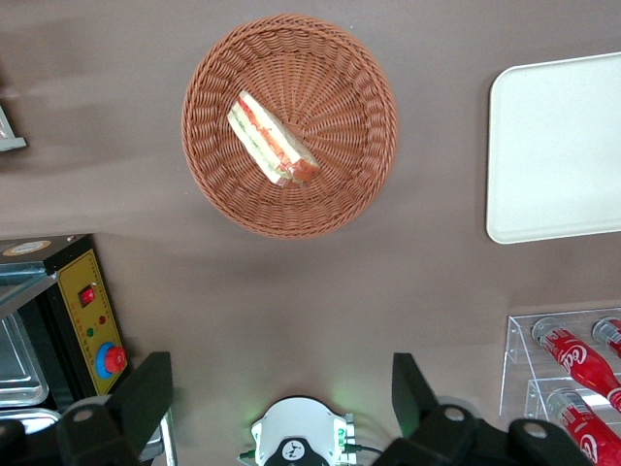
> What distance is the spot at pixel (113,48) from the camera at in cm? Roughly is fine. Answer in JSON.
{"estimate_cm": 52}
> Depth to the spot at pixel (341,169), please. (Unit: cm) Roughly is fine. Answer in JSON.
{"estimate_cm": 57}
> What's the camera's distance to the spot at pixel (151,260) in cm? Roughly is fine. Answer in JSON.
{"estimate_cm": 63}
